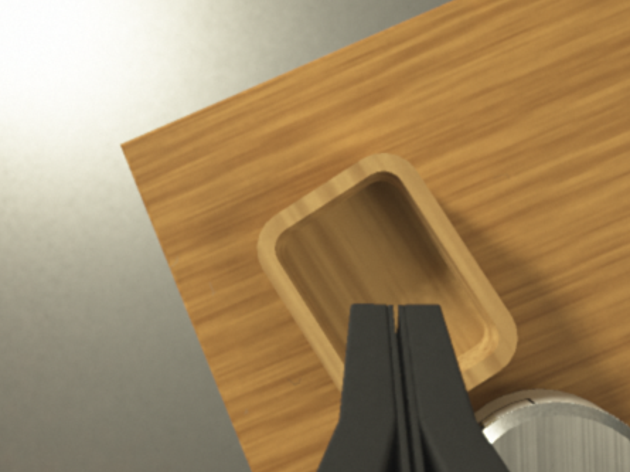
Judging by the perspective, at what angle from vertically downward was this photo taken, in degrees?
5

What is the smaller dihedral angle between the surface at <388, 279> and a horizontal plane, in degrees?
0

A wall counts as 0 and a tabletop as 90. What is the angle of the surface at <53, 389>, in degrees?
90

